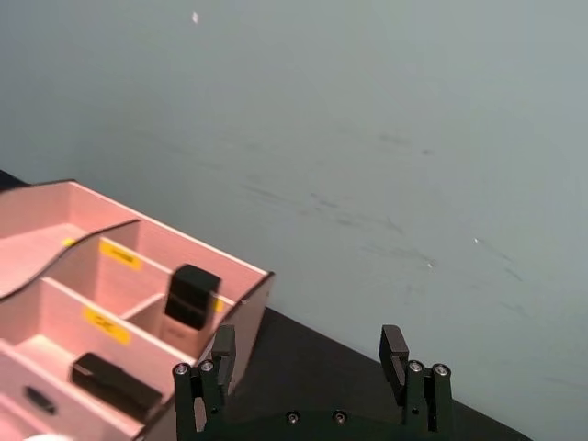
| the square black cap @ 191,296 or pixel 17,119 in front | The square black cap @ 191,296. |
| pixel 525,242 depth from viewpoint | 414 mm. |
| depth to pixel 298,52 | 457 mm. |
